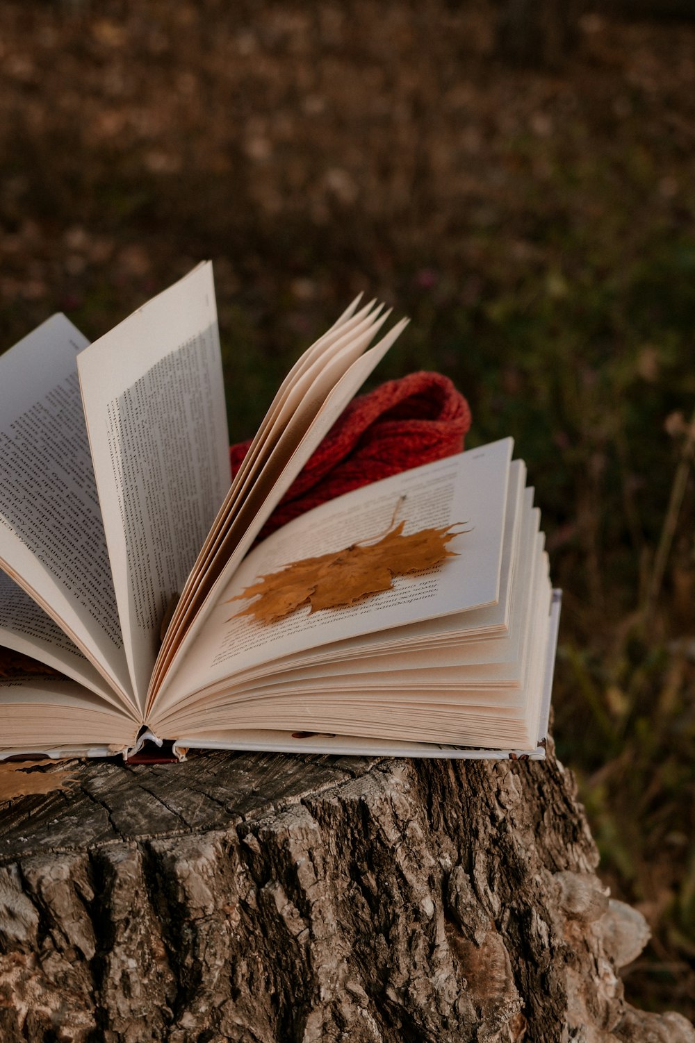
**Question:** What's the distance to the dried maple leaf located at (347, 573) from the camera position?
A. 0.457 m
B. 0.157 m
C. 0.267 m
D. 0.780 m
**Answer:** A

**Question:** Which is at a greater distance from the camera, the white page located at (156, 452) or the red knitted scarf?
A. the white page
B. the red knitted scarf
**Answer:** B

